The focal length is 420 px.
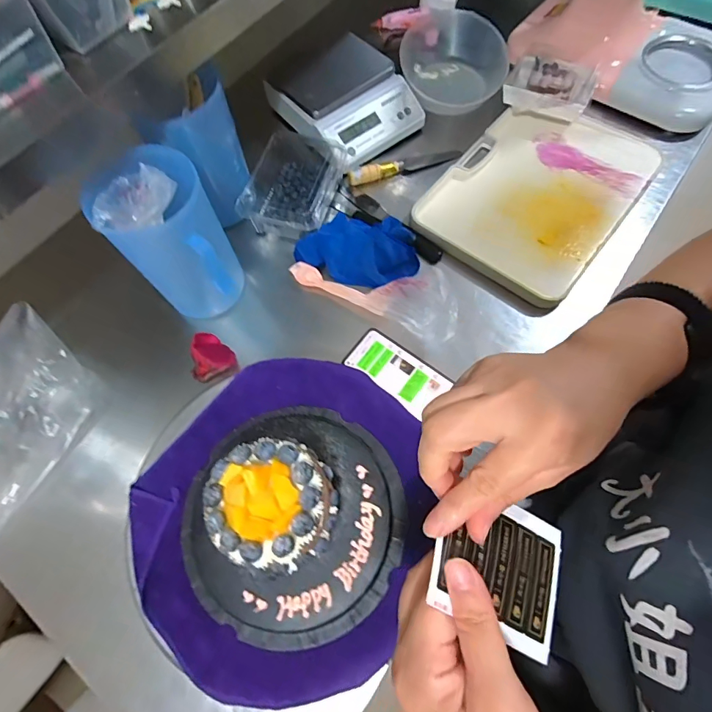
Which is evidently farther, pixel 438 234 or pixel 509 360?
pixel 438 234

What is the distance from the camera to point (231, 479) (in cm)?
30.8

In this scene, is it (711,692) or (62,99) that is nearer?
(711,692)

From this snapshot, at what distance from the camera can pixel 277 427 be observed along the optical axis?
1.317ft

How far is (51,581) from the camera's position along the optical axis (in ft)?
1.769

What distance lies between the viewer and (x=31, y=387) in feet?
1.644

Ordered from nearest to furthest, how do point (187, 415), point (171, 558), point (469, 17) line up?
point (171, 558) < point (187, 415) < point (469, 17)

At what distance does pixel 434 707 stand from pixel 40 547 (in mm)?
625

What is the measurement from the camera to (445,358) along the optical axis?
1.906 ft

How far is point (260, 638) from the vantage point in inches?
13.65

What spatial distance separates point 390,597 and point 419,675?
0.178 m

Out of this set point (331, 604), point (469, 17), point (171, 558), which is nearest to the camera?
point (331, 604)

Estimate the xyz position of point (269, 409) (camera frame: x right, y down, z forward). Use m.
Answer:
(-0.089, 0.055, 0.427)

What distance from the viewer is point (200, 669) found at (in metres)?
0.343

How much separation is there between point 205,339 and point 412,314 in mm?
292

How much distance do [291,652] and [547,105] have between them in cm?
84.9

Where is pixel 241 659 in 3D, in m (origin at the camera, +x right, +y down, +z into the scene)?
(-0.094, 0.250, 0.343)

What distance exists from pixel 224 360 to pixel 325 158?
40.3 cm

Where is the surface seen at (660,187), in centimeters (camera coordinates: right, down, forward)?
(50.7, -28.0, 69.2)

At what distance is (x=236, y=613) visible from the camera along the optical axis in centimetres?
34.9

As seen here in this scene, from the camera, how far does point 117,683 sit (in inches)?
18.57

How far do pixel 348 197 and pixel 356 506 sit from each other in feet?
1.762

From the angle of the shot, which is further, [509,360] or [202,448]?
[202,448]
